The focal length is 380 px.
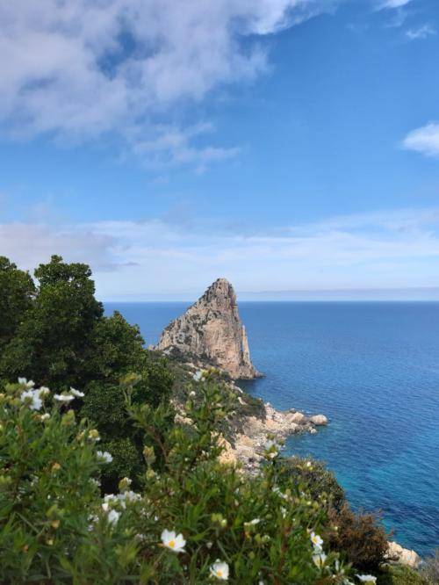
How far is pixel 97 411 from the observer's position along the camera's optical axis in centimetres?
1554

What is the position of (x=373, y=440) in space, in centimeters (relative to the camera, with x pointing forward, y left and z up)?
(4850, -1967, -1889)

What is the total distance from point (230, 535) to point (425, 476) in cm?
4500

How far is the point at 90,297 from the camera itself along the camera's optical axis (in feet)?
61.7

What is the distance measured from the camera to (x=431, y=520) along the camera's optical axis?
3127cm

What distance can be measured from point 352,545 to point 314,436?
3980cm

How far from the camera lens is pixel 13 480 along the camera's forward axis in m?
3.17

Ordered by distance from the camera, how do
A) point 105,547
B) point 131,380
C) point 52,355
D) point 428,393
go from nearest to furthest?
point 105,547
point 131,380
point 52,355
point 428,393

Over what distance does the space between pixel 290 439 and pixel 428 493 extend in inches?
685

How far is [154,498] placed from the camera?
11.4ft

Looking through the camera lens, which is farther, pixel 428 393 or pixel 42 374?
pixel 428 393

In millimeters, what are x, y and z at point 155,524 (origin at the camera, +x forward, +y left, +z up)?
(3264, 547, -1995)

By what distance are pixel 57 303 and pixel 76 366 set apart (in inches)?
122

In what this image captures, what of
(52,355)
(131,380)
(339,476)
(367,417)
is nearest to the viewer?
(131,380)

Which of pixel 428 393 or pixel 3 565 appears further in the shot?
pixel 428 393

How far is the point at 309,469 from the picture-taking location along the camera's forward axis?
4043mm

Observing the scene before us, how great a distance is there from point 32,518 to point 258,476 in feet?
6.98

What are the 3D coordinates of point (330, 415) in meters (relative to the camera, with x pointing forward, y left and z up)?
(58.91, -17.22, -18.99)

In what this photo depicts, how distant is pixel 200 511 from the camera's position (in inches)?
125

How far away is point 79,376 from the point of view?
58.9 ft

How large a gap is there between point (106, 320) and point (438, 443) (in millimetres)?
47063

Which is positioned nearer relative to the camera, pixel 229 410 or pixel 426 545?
pixel 229 410

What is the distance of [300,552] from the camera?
316cm
